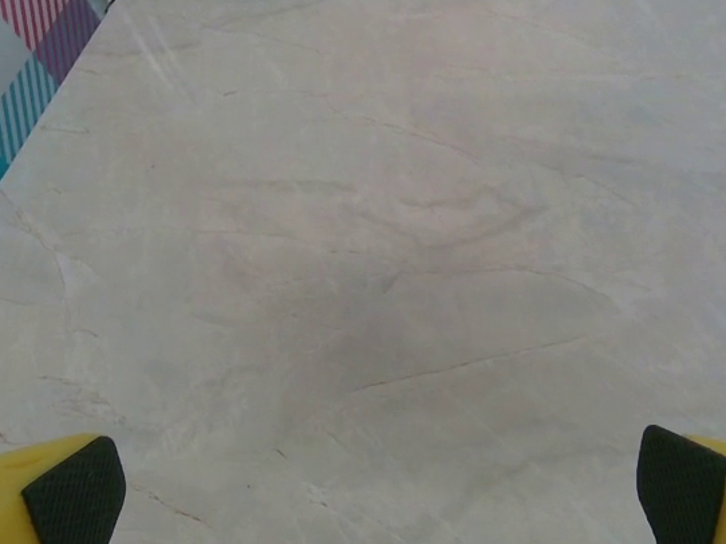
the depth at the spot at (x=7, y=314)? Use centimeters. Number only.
28.0

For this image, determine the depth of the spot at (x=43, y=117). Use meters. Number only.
0.359

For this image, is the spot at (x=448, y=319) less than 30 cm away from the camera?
yes

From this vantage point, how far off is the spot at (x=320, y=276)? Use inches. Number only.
10.2

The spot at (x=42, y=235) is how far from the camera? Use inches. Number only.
12.0

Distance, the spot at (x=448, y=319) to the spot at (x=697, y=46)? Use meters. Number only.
0.224

